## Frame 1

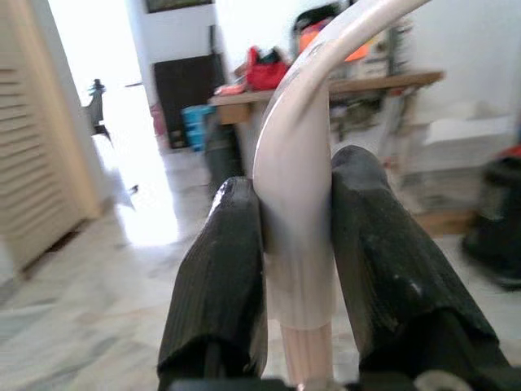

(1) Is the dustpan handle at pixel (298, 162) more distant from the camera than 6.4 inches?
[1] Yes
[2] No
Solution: 2
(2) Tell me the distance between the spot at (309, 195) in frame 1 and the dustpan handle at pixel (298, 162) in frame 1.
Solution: 0.4 inches
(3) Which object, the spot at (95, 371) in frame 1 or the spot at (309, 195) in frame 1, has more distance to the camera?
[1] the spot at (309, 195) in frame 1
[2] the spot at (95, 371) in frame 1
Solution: 2
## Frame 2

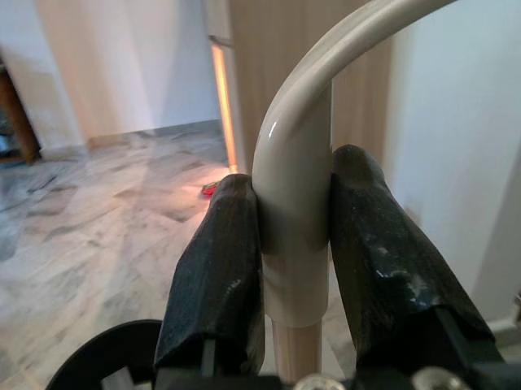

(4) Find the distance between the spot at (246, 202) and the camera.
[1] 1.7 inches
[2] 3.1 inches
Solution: 2
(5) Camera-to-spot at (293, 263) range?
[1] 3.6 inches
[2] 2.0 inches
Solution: 1
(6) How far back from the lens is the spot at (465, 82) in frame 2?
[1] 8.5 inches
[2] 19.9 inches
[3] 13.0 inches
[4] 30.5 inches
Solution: 4
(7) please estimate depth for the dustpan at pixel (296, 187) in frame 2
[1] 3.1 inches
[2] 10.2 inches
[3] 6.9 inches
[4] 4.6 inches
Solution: 1
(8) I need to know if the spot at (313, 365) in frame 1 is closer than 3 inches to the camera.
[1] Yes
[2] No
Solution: 2
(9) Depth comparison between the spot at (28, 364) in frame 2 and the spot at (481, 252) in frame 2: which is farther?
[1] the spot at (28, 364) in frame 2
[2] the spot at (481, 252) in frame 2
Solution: 1
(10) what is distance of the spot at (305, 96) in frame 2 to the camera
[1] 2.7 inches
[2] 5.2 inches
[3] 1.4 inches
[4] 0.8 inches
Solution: 1
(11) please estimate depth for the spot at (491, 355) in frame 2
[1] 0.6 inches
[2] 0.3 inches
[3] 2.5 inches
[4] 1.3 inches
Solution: 3
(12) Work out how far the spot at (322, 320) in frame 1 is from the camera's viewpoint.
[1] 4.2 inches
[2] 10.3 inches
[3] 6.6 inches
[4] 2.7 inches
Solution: 1
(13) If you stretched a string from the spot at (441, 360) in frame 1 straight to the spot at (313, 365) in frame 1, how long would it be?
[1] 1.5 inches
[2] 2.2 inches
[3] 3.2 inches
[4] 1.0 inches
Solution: 2
